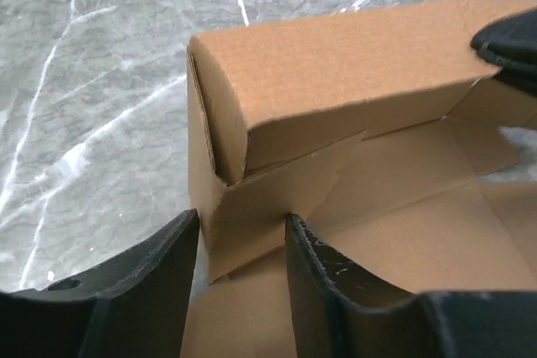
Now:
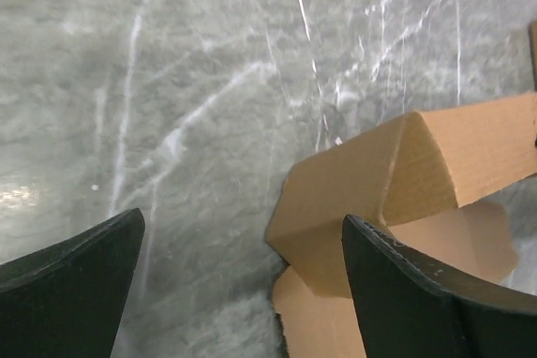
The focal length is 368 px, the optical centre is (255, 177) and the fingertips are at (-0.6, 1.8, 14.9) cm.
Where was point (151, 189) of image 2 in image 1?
[40, 205]
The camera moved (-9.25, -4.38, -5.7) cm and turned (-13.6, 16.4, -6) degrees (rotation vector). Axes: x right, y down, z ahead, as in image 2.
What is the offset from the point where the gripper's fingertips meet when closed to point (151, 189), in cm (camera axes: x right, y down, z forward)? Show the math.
Same point in image 1: (40, 205)
Lens distortion: small
Corrected for the turn = (40, 205) rotated by (13.6, -16.4, 6) degrees = (-140, 76)
Parallax in x = -140 - 151 = -291 px
Pixels from centre = -140 - 255 = -395 px
Depth = (focal length * move right - pixels from centre * move ahead) / parallax = (368 * (-9.25) - (-395) * (-5.7)) / (-291) = (-3404 - 2251.5) / (-291) = -5655.5 / (-291) = 19.4 cm
Right of the camera = (x - centre x) * depth / focal length = (151 - 255) * 19.4 / 368 = -5.5 cm
Down from the camera = (y - centre y) * depth / focal length = (189 - 177) * 19.4 / 368 = 0.6 cm
From the fingertips = (right, down, depth) - fingertips = (-5.5, 0.6, 19.4) - (-0.6, 1.8, 14.9) = (-4.9, -1.2, 4.5) cm
Would the fingertips close on that exact spot? no
